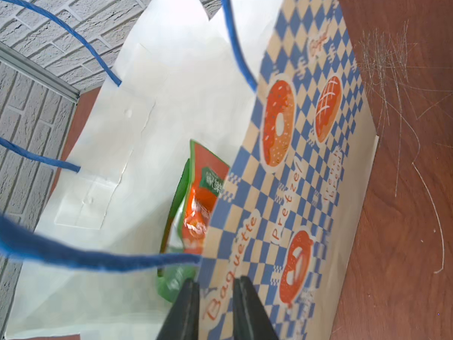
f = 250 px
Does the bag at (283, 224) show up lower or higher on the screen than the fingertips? The bag at (283, 224) is higher in the picture.
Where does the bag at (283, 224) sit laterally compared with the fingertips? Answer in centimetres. Lining my fingers up with the bag at (283, 224) takes a sideways move of 4.0 centimetres right.
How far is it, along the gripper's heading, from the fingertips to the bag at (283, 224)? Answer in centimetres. The remaining forward travel before the fingers are even with the bag at (283, 224) is 6.4 centimetres.
